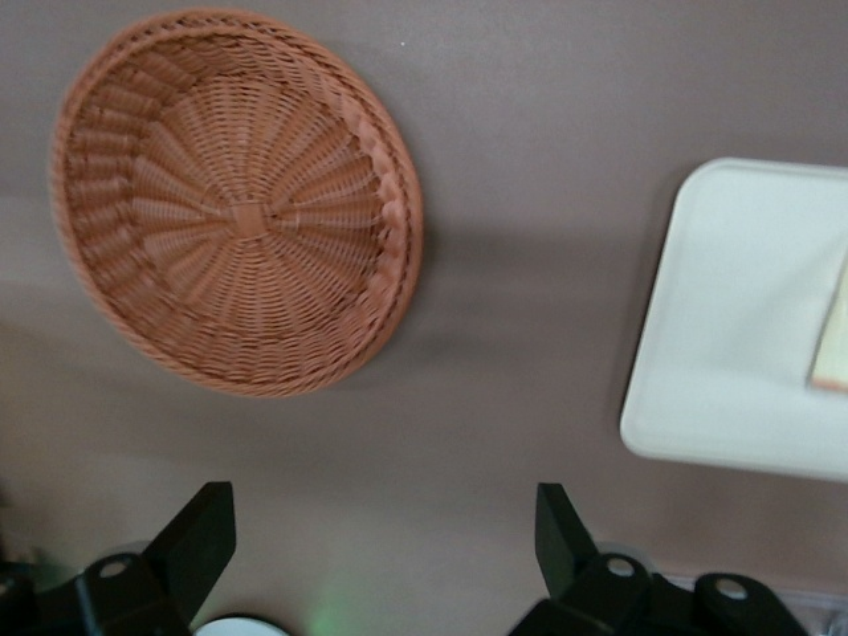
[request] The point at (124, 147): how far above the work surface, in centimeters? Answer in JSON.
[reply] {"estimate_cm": 2.2}
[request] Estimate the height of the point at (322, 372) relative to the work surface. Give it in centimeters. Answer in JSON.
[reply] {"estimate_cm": 5.3}
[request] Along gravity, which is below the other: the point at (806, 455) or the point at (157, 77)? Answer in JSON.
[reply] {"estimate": "point at (806, 455)"}
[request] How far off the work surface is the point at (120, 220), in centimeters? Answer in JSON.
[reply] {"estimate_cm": 2.3}
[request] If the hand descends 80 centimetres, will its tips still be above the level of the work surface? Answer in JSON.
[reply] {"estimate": false}
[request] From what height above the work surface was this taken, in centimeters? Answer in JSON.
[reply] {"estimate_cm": 43.6}
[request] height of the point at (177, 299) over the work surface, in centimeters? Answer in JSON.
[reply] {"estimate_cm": 1.6}
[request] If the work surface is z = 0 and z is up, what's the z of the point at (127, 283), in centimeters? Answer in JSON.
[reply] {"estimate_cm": 3.3}
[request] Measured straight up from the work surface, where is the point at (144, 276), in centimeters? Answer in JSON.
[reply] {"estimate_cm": 2.2}
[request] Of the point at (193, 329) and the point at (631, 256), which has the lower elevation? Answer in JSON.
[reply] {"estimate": "point at (631, 256)"}
